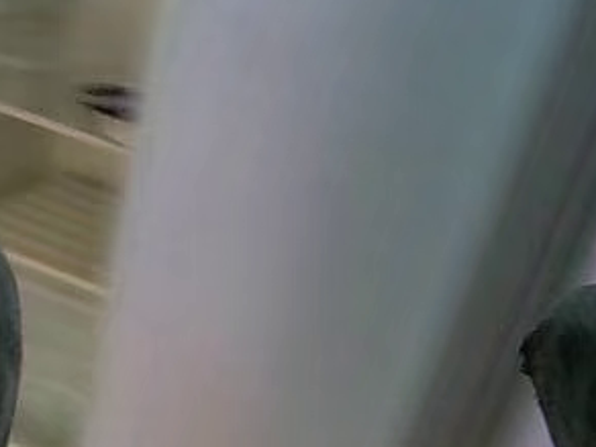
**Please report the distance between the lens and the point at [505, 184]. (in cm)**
About 13.5 cm

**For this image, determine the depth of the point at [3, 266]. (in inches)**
About 3.7 in

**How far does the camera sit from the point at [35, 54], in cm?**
About 82.7 cm

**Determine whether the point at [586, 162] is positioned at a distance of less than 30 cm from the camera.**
Yes

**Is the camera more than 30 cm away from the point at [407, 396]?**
No

